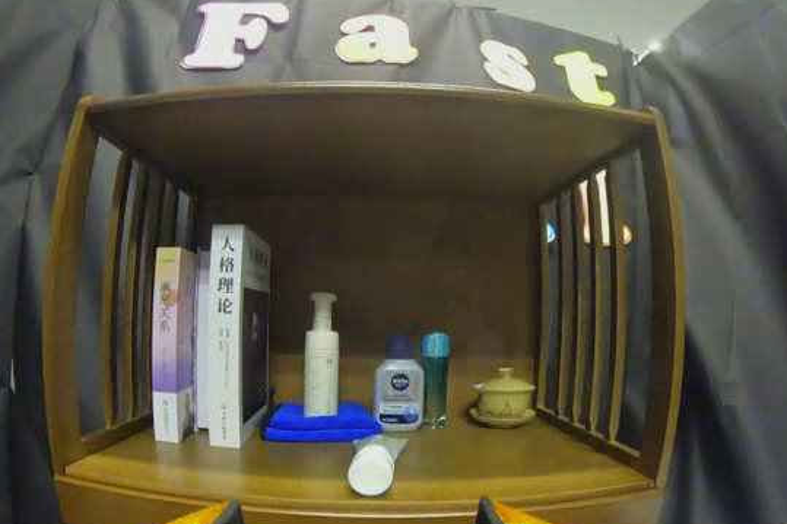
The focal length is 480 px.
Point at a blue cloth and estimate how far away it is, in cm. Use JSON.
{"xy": [345, 426], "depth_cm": 53.4}
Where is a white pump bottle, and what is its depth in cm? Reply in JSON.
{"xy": [320, 342], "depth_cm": 59.0}
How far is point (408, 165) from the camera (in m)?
0.565
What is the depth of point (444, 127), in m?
0.447
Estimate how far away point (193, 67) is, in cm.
116.2
